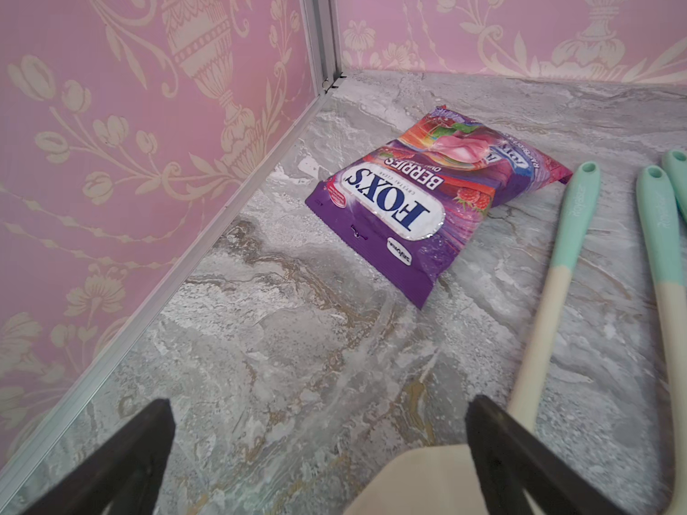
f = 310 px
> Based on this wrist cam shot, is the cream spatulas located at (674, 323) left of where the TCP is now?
no
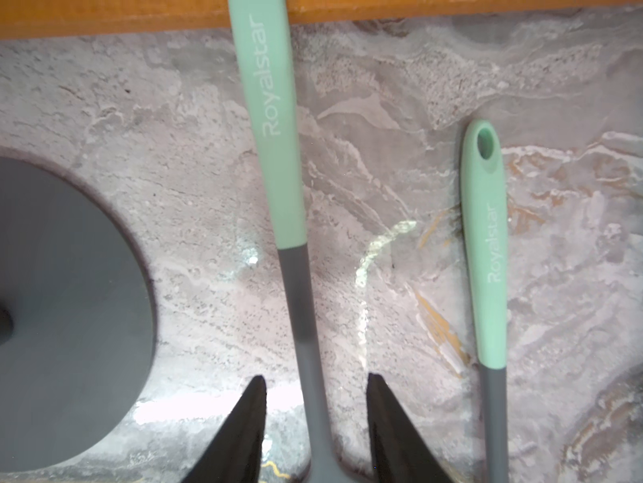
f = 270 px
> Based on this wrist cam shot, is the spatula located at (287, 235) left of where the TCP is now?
yes
